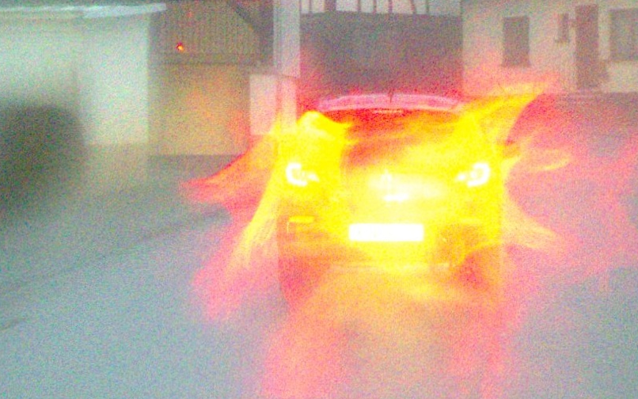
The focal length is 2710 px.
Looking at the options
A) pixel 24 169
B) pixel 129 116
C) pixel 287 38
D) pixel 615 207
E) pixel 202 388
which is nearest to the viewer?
pixel 202 388

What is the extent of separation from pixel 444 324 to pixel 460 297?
0.72 feet

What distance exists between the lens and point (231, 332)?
16330mm

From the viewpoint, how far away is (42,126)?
96.2 ft

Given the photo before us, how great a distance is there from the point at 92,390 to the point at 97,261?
10.3 metres

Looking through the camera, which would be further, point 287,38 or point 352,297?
point 287,38

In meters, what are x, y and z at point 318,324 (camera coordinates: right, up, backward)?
(0.00, -0.85, -18.66)

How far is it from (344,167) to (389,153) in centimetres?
32

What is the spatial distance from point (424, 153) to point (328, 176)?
2.27ft

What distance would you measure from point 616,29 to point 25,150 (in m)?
46.6

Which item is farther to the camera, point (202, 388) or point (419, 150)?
point (419, 150)

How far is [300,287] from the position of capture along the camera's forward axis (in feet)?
61.3

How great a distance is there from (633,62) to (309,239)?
54490mm

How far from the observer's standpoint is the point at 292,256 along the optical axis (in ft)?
61.3

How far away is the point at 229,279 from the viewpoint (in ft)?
61.6

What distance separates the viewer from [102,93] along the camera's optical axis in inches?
1304

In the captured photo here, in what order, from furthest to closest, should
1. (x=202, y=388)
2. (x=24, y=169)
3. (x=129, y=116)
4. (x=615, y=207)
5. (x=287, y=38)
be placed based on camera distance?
(x=287, y=38), (x=129, y=116), (x=24, y=169), (x=615, y=207), (x=202, y=388)

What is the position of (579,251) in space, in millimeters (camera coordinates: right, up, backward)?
(1784, -354, -18576)

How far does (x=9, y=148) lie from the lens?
80.3 ft

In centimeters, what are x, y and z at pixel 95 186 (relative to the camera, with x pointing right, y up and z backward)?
(-267, 16, -3237)

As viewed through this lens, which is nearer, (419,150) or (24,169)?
(419,150)

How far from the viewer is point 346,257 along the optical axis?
61.3 feet

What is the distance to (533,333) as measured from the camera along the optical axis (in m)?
18.6
